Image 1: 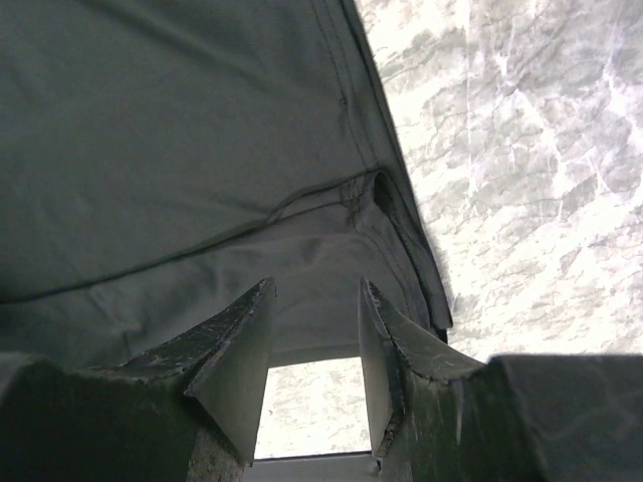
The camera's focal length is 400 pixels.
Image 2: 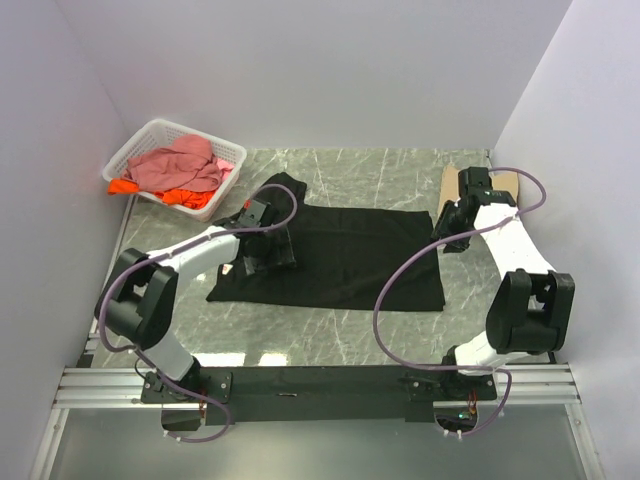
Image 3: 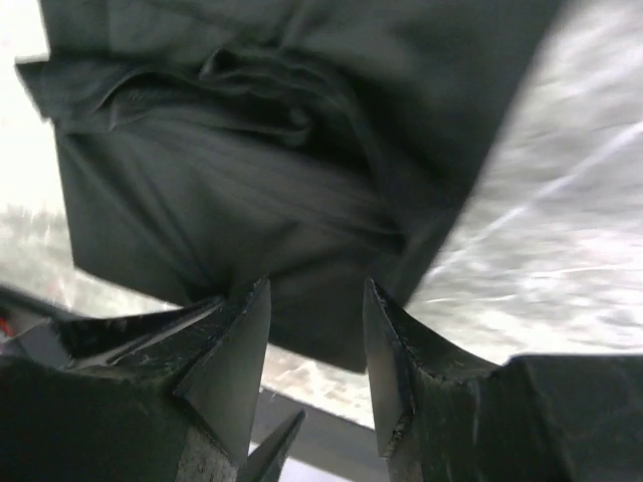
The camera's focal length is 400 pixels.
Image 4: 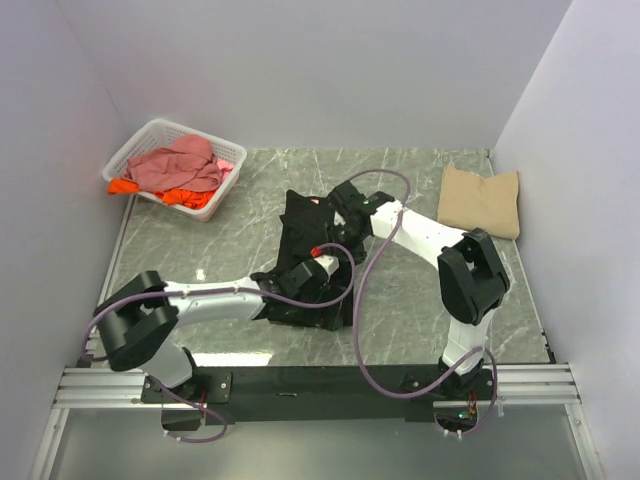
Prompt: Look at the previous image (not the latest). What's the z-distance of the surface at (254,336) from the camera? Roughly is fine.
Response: About 12 cm.

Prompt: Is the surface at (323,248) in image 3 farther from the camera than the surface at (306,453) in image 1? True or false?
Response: False.

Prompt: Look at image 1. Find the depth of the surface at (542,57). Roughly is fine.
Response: About 18 cm.

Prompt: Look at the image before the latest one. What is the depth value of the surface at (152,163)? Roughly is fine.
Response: About 21 cm.

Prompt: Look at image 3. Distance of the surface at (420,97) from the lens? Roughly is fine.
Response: About 15 cm.

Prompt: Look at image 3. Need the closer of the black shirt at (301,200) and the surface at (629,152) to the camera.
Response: The surface at (629,152).

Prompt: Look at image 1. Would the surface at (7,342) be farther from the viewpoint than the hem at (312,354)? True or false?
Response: True.

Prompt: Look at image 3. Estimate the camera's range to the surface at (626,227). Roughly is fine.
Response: About 16 cm.

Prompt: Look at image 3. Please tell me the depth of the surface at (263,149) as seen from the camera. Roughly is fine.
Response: About 18 cm.

